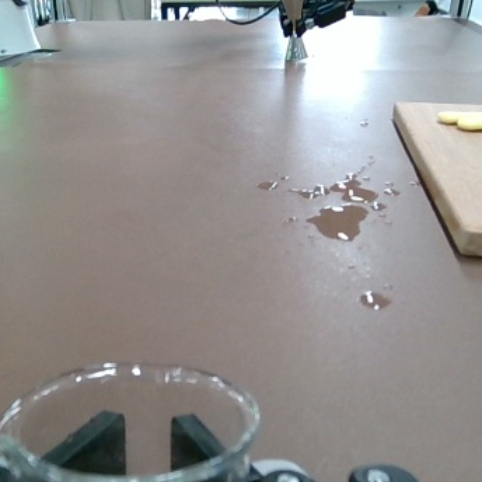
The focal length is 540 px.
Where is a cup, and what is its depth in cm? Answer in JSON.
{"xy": [126, 457], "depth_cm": 14.7}
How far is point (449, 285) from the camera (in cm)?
30.7
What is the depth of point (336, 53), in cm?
101.3
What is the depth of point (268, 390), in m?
0.236
